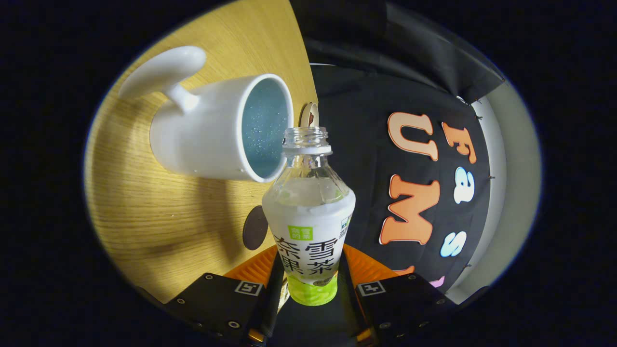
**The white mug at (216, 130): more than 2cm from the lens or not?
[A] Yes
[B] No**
[A] Yes

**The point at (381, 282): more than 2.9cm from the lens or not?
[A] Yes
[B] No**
[A] Yes

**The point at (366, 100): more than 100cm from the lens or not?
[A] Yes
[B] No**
[B] No

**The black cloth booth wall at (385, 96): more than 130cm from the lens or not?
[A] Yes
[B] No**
[B] No

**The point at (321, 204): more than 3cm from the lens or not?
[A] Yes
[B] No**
[A] Yes

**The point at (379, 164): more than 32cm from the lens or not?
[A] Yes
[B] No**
[A] Yes

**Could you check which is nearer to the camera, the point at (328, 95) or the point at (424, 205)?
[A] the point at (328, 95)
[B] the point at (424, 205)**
[B] the point at (424, 205)

